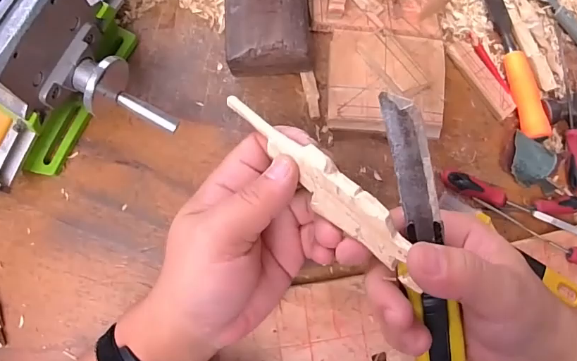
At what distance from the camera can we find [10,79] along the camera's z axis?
0.212 metres

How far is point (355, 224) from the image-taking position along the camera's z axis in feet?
0.683

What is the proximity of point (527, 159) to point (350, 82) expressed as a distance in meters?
0.154

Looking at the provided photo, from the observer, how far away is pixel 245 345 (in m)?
0.280

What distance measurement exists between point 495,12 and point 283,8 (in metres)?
0.199

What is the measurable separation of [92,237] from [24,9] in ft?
0.566

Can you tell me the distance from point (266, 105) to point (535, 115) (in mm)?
218

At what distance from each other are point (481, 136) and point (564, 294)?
0.150m

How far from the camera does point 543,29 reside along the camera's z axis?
0.341 meters

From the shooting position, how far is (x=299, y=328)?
28.4 cm

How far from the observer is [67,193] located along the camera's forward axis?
306 millimetres

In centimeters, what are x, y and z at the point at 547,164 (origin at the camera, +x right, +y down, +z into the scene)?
(20.9, -1.2, 30.7)

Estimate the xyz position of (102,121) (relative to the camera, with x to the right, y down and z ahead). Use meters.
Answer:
(-0.148, -0.046, 0.319)

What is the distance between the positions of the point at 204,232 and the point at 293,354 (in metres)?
0.129

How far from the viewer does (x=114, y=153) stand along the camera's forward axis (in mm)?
315

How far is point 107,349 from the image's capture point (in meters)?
0.228

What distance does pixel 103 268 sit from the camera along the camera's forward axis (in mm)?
299

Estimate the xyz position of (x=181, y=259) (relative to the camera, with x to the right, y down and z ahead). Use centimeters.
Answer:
(-5.3, 3.9, 20.8)
